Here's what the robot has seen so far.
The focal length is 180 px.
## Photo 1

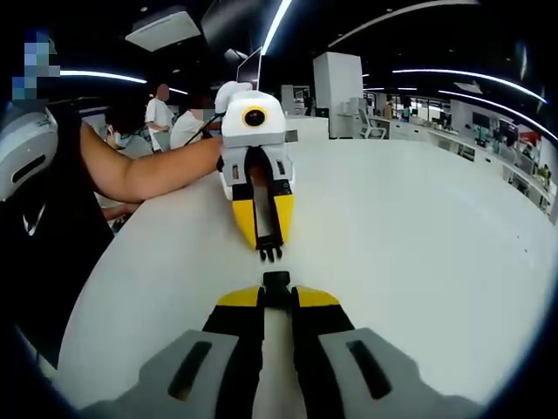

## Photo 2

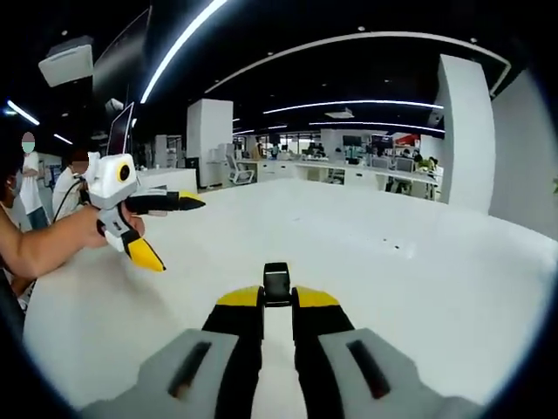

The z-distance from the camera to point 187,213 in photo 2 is 473 millimeters.
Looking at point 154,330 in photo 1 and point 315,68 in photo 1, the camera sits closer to point 154,330 in photo 1.
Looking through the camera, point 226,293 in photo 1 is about 132 millimeters away.
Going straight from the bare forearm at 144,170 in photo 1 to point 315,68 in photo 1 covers 5764 millimeters.
